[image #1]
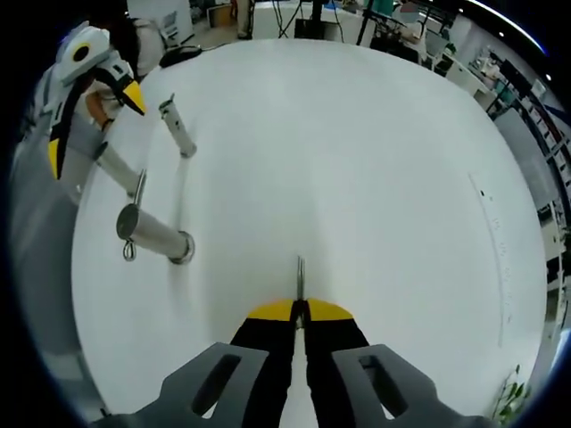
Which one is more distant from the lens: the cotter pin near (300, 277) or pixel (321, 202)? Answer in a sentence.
Of the cotter pin near (300, 277) and pixel (321, 202), the more remote from the camera is pixel (321, 202).
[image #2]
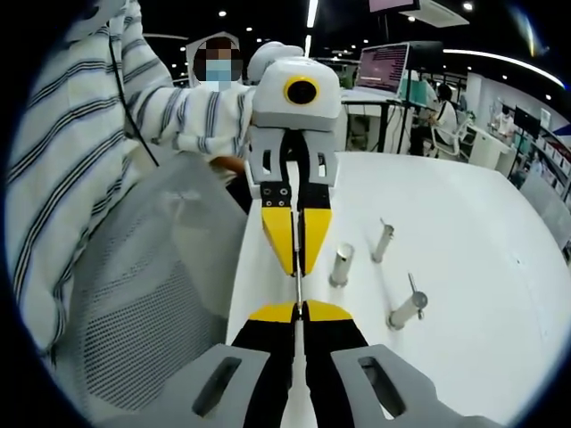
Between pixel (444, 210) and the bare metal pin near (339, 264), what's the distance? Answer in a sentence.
Going straight from pixel (444, 210) to the bare metal pin near (339, 264) covers 12.7 inches.
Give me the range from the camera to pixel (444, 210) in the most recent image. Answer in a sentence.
Seen from the camera, pixel (444, 210) in the most recent image lies at a depth of 12.8 inches.
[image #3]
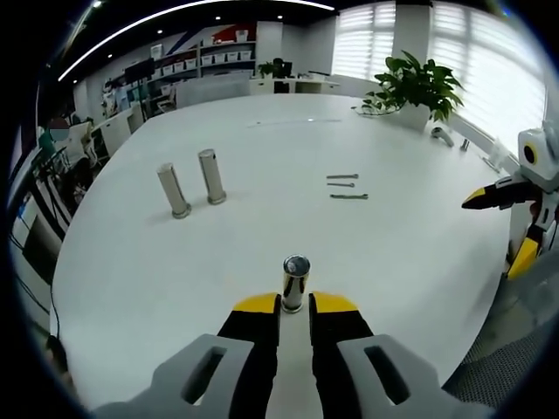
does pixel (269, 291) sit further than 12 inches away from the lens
no
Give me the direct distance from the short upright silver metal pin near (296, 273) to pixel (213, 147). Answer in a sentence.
The short upright silver metal pin near (296, 273) and pixel (213, 147) are 13.1 inches apart.
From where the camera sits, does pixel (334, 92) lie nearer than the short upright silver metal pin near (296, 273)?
no
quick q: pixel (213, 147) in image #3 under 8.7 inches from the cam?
no
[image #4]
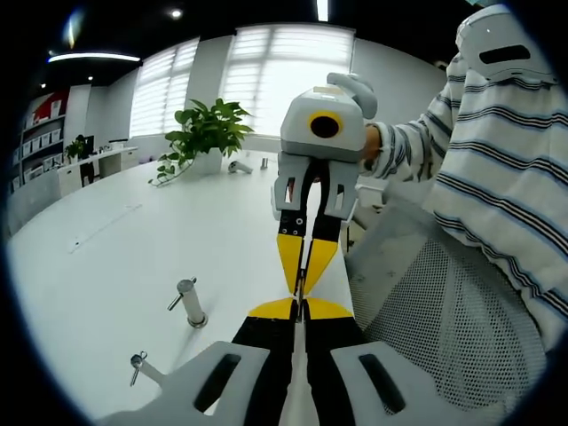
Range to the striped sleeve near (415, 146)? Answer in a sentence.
The depth of the striped sleeve near (415, 146) is 10.4 inches.
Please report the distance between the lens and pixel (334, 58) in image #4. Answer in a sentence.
Along the camera's viewing axis, pixel (334, 58) in image #4 is 70.9 inches out.
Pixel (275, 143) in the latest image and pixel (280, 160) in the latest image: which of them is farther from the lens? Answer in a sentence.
As for pixel (275, 143) in the latest image and pixel (280, 160) in the latest image, the farther away is pixel (275, 143) in the latest image.
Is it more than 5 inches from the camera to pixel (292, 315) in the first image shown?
no
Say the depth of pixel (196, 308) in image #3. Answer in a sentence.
Looking through the camera, pixel (196, 308) in image #3 is about 4.8 inches away.
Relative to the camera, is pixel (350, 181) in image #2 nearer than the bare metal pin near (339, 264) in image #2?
no
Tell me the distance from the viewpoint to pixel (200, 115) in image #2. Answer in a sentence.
From the lens, pixel (200, 115) in image #2 is about 8.3 inches away.
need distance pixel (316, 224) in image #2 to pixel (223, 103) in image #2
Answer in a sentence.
Pixel (316, 224) in image #2 and pixel (223, 103) in image #2 sit about 8.1 inches from each other.
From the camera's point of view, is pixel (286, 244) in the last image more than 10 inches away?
no
